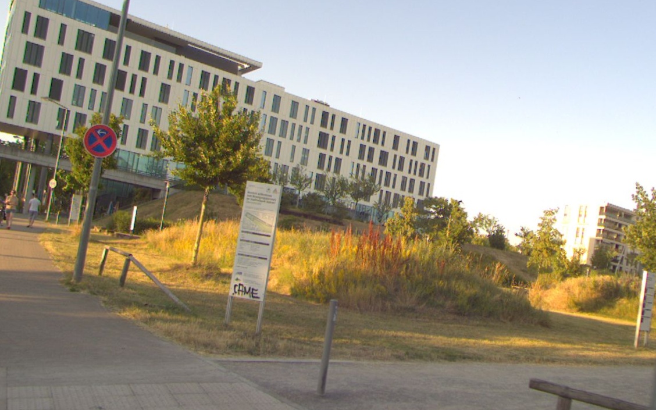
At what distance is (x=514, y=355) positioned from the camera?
10.0 meters

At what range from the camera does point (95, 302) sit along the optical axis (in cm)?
880

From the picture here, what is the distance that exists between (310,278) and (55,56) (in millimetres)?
74211

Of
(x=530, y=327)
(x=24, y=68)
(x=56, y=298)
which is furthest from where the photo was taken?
(x=24, y=68)

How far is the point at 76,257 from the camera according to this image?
16658 mm

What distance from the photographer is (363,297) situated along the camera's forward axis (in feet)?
45.2

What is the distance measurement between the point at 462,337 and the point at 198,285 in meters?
6.56

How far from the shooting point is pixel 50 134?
77.8m

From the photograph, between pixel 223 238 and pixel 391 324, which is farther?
pixel 223 238

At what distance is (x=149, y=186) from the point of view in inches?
2871

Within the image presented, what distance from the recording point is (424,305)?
14.4m

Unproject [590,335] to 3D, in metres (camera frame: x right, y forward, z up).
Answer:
(8.13, 17.06, -3.90)

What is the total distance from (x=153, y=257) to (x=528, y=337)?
43.8 ft

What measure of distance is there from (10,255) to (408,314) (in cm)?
977

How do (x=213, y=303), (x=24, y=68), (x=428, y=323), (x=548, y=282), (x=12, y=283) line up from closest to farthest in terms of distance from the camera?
(x=12, y=283) → (x=213, y=303) → (x=428, y=323) → (x=548, y=282) → (x=24, y=68)

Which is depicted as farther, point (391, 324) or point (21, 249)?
point (21, 249)

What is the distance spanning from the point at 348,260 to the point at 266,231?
29.2 feet

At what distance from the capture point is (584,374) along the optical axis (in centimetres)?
926

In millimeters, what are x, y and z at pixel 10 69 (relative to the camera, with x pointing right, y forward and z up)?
(-39123, 75138, 15972)

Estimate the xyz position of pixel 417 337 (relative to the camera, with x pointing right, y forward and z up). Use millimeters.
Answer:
(1723, 10741, -2439)

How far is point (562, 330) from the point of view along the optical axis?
17375mm

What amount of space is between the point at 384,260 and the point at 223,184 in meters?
5.43

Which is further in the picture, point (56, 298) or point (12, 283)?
point (12, 283)
